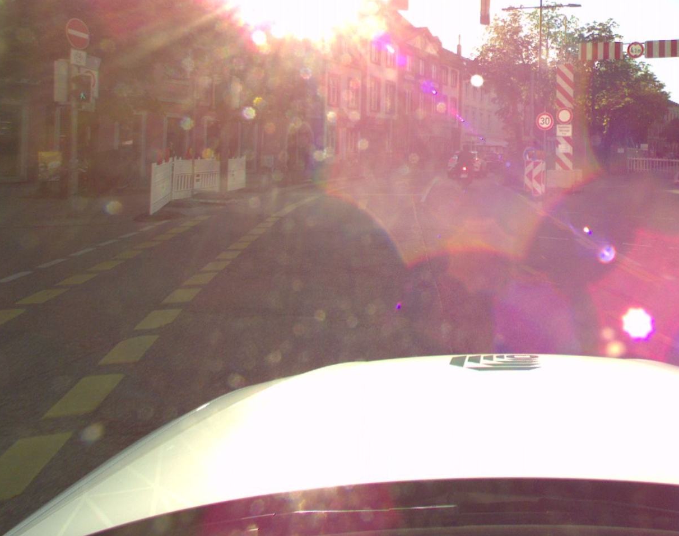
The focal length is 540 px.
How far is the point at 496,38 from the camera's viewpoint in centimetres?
3208

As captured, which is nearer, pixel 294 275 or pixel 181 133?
pixel 294 275

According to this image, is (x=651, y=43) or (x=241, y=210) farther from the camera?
(x=651, y=43)

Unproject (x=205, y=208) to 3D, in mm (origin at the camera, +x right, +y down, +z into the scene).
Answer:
(-2888, -1418, 13649)

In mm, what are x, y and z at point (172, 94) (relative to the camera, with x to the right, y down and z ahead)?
(-7705, -8224, 27766)

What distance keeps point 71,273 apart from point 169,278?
1.40 meters

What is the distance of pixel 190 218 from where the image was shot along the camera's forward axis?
39.3ft

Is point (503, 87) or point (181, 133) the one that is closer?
point (181, 133)

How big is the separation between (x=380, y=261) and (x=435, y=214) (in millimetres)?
4983

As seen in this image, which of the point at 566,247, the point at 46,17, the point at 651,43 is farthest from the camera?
the point at 651,43

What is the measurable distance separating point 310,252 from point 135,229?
4100mm

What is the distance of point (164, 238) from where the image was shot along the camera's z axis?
9.89 meters

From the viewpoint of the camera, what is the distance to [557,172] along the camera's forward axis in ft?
57.9

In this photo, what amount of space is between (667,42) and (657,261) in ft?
44.0

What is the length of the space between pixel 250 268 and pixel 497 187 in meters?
14.2

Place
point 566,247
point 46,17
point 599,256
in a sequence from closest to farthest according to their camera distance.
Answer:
point 599,256
point 566,247
point 46,17

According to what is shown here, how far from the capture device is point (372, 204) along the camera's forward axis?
46.3 feet

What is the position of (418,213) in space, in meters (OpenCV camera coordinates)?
(1.77, -1.16, 12.18)

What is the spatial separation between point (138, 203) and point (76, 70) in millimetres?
3351

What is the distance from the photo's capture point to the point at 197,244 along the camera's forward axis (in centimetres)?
912

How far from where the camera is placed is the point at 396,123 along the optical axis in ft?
151

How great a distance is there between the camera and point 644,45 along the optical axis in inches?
627

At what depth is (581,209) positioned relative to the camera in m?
12.2
